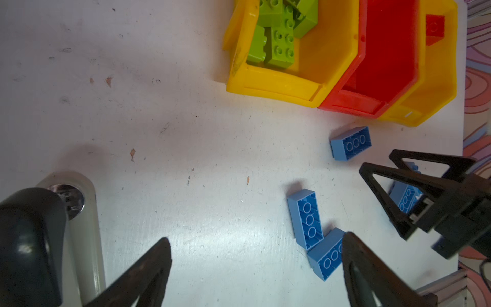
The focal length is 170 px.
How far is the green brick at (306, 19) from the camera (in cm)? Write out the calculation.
Physical size ≈ 2.8 cm
Opposite edges: (294, 19), (317, 19)
Size in pixels = 317 − 294 = 23 px
Depth = focal length × physical size ÷ size in pixels = 170 × 2.8 ÷ 23 = 20.7 cm
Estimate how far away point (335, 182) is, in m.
0.27
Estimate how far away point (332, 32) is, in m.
0.19
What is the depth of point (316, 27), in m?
0.21
